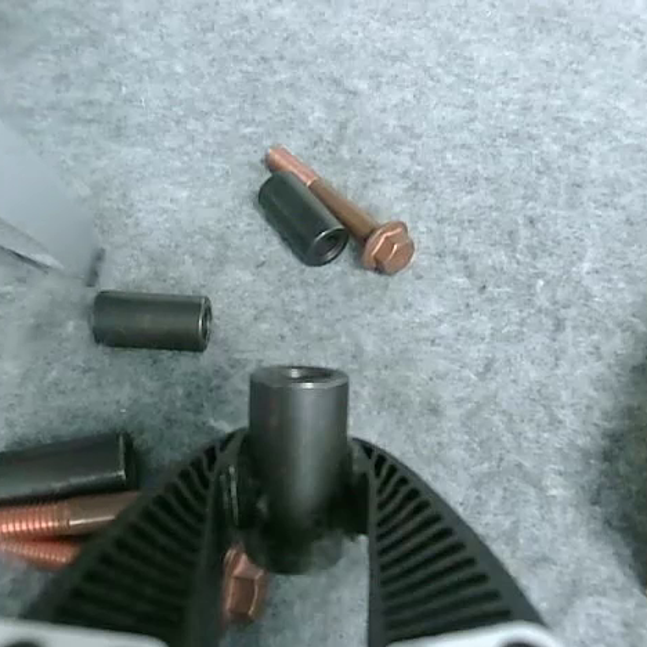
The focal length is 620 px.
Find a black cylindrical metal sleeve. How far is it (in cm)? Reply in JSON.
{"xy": [315, 235], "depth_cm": 20.7}
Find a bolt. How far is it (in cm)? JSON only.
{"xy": [389, 248], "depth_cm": 20.8}
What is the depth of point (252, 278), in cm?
21.3
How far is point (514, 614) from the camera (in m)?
0.08
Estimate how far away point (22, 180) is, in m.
0.15
